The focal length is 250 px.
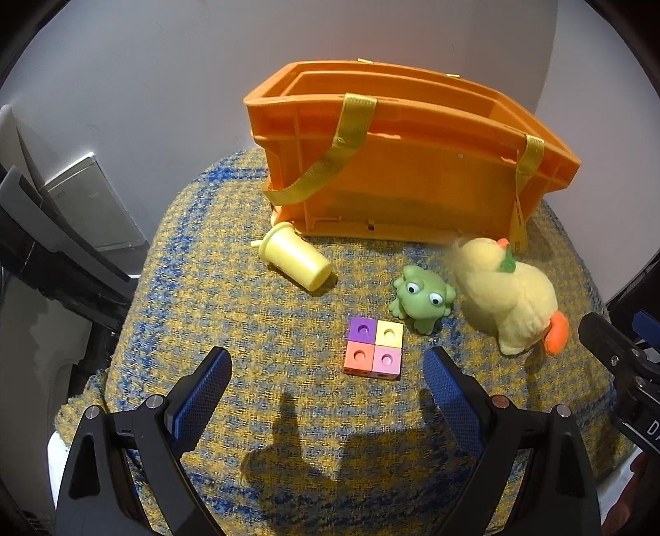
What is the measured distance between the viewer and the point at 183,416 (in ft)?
0.206

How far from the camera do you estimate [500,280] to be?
6.31 inches

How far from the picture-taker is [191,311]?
0.669ft

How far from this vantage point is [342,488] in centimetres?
12.6

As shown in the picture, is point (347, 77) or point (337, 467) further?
point (347, 77)

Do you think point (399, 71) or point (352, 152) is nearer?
point (352, 152)

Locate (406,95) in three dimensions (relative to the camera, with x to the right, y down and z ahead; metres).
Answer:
(0.102, -0.234, 0.252)

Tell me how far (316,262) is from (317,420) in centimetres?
12.0

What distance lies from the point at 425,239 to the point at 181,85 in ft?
1.436

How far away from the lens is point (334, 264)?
22.9cm

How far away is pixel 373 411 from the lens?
159mm

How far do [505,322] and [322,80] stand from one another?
329 millimetres

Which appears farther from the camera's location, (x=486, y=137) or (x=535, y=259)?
(x=535, y=259)

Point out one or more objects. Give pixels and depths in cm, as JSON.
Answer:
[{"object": "tipped pale-yellow toy cup", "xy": [295, 262], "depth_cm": 20.2}]

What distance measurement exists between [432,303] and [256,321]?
13.7 centimetres

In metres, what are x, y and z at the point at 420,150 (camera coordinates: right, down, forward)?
(0.069, -0.094, 0.162)

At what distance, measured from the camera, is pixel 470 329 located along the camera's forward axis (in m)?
0.186

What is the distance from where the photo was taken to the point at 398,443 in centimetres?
14.4
